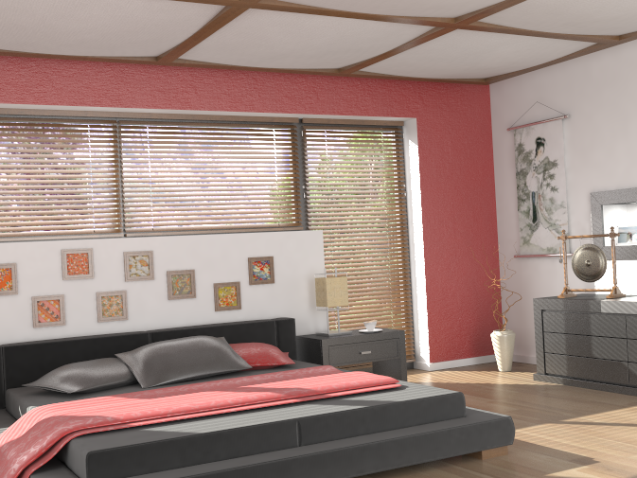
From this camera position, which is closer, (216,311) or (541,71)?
(216,311)

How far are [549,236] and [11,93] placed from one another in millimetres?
4172

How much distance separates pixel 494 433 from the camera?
3996mm

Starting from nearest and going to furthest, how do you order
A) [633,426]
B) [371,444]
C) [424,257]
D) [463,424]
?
[371,444]
[463,424]
[633,426]
[424,257]

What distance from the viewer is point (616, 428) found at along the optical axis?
450 cm

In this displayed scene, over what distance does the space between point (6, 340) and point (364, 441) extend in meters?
2.70

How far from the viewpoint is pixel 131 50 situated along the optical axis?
5268 millimetres

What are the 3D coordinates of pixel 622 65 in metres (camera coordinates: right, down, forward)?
(2.20, -1.25, 6.09)

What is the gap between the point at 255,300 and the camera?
6107mm

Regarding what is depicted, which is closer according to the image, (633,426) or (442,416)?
(442,416)

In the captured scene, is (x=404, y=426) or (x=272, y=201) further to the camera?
(x=272, y=201)

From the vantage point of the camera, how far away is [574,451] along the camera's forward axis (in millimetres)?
4046

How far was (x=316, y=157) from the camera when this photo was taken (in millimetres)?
6723

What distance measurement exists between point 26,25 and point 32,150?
1.34m

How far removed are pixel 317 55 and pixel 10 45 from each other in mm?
1890

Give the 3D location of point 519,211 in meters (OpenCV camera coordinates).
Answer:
(1.69, -0.23, 7.07)

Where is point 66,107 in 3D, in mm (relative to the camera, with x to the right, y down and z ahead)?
(-1698, -886, 5678)

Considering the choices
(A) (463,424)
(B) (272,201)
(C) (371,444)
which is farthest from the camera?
(B) (272,201)

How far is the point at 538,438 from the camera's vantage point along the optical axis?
14.3 ft

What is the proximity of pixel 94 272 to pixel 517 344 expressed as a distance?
11.9 ft

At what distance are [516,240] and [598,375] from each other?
1.75 meters

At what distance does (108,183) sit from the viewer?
597 centimetres

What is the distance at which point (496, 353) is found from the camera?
263 inches
